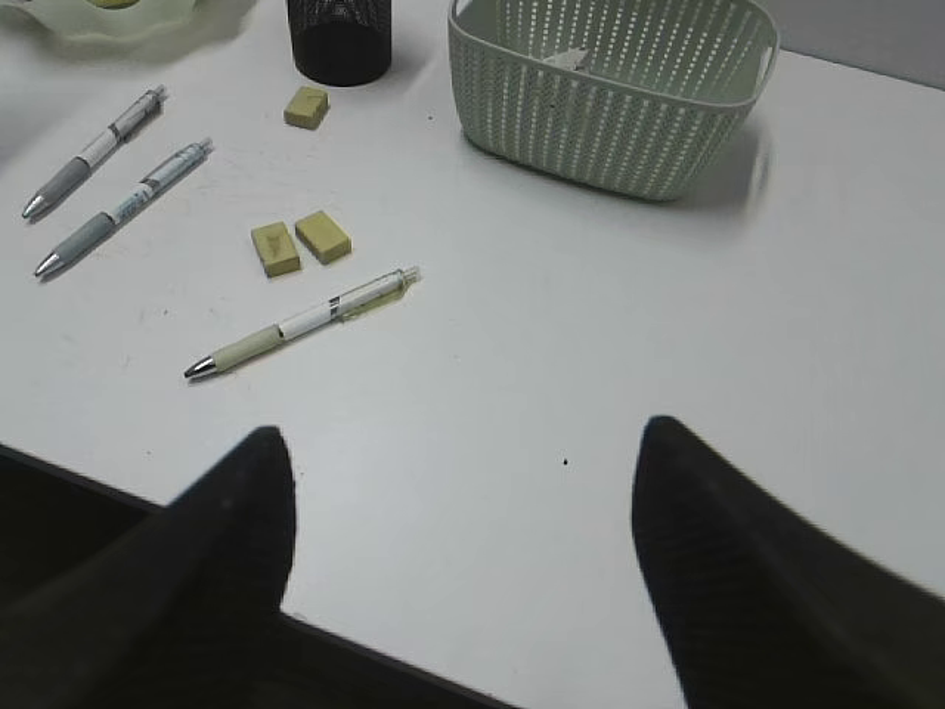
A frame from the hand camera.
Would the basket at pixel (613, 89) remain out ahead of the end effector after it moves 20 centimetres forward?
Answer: yes
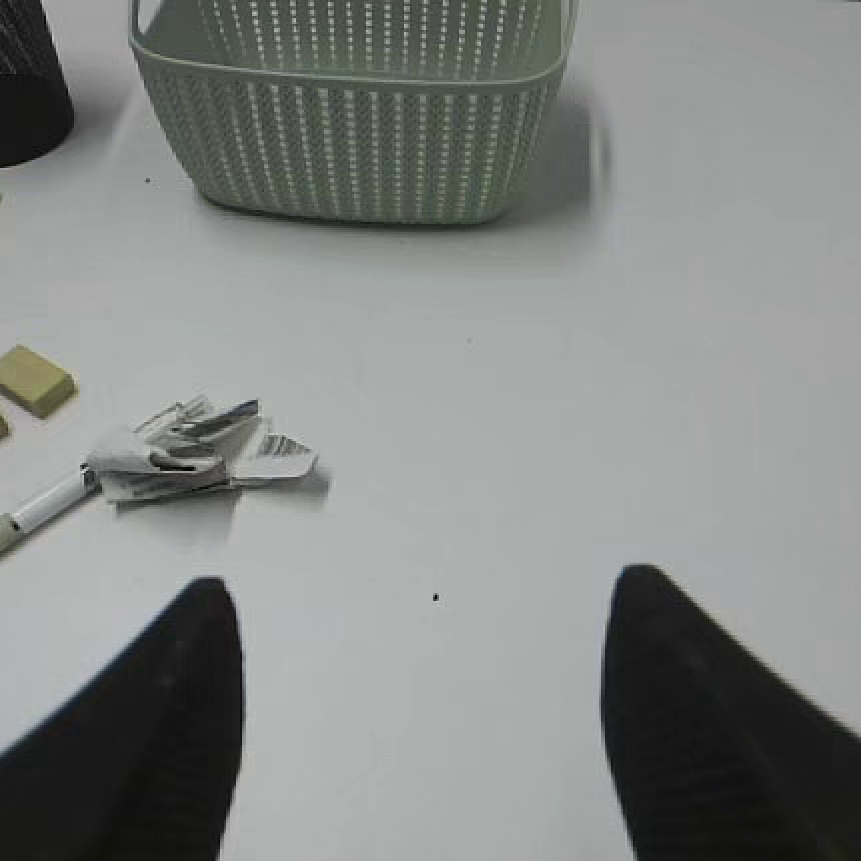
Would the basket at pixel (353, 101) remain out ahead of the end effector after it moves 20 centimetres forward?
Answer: yes
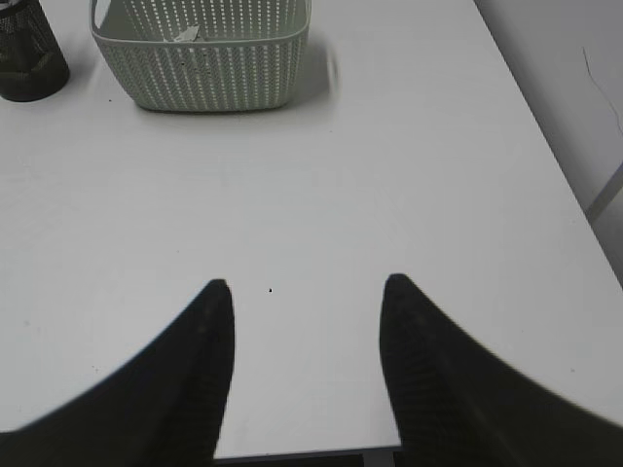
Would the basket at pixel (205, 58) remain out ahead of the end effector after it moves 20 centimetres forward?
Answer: yes
